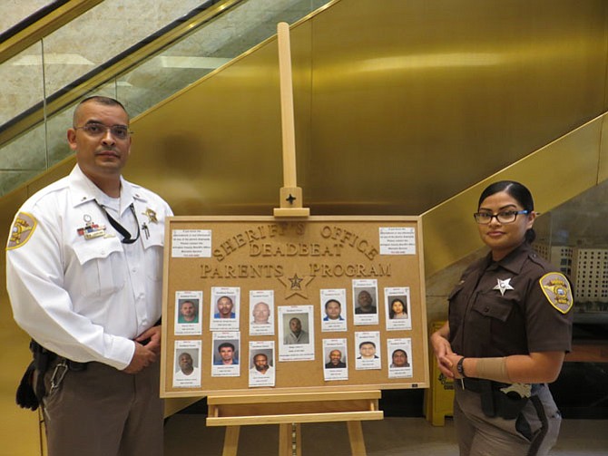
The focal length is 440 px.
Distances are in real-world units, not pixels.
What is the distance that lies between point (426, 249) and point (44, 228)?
1930 millimetres

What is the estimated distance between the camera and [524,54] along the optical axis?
2.68m

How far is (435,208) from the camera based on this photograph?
261cm

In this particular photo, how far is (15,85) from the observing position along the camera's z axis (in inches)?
87.3

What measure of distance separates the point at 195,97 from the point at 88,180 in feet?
3.28

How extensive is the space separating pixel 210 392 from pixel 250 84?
1.70 meters

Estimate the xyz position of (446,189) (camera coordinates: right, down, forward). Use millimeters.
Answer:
(888, -237, 2752)

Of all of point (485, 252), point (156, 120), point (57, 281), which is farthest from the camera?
point (485, 252)

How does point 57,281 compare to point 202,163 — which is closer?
point 57,281

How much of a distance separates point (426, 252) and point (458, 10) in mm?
1466

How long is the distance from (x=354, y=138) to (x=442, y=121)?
548 millimetres

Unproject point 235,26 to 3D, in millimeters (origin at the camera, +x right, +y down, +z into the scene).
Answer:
(-385, -1133, 2492)

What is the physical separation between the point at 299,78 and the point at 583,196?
7.62 feet

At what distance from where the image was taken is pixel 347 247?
1678mm

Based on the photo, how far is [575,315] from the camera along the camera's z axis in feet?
10.6

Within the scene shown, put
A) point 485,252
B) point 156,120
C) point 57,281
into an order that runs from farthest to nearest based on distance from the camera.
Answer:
point 485,252, point 156,120, point 57,281

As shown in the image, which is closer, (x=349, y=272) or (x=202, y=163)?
(x=349, y=272)

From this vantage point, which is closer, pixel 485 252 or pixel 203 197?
pixel 203 197

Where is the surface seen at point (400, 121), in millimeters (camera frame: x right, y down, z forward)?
(589, -647, 2701)

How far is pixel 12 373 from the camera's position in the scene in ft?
7.47

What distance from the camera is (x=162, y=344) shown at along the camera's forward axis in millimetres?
1553

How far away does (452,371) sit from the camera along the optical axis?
64.4 inches

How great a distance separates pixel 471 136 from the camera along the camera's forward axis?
8.90 ft
